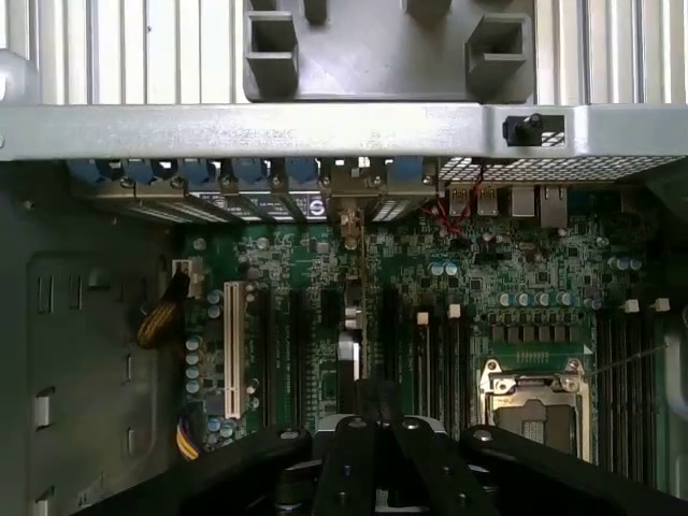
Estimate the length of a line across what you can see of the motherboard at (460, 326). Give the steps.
True size ≈ 30.8 cm
Opposite edges: (186, 311), (650, 337)
Size in pixels = sqrt((650 - 186)^2 + (337 - 311)^2) = 465 px
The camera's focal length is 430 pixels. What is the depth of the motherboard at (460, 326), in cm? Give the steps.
Depth = focal length * true size / size in pixels = 430 * 30.8 / 465 = 28.5 cm
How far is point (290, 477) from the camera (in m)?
0.103
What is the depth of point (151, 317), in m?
0.210
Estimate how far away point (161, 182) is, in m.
0.169
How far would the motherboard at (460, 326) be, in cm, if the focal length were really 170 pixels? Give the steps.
Depth = focal length * true size / size in pixels = 170 * 30.8 / 465 = 11.3 cm
